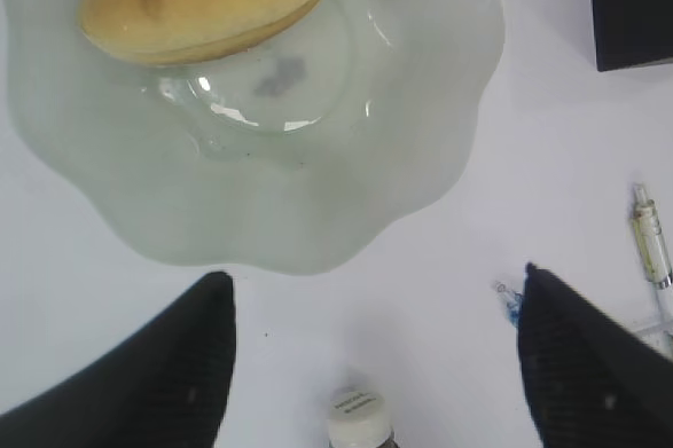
Given the gripper's current pointing direction, how far ahead of the fingertips is the white cap at x=360, y=427? Reply in plain English.
Something like 11.1 centimeters.
How much should the hand move in the plane normal to the approach direction to point right at the white cap at x=360, y=427? Reply in plain English.
Correction is 0.7 centimeters to the left and 14.8 centimeters down.
